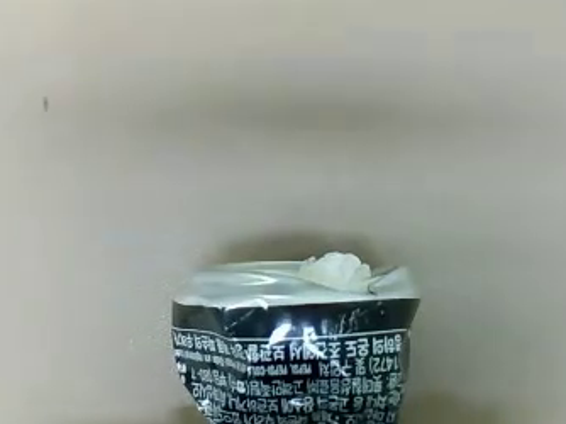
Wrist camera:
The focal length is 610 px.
distance from the surface at (456, 256) to the surface at (331, 307) is roughly 62 mm
From the lens, the surface at (390, 153) is about 165 mm away.
Looking at the surface at (331, 307) and the surface at (33, 217), what sits nearer the lens is the surface at (331, 307).
The range from the camera to the surface at (456, 256) is 164 mm.
Seen from the camera, the surface at (443, 150) lies at a depth of 165 mm.
The surface at (253, 160) appears at a camera distance of 166 mm.
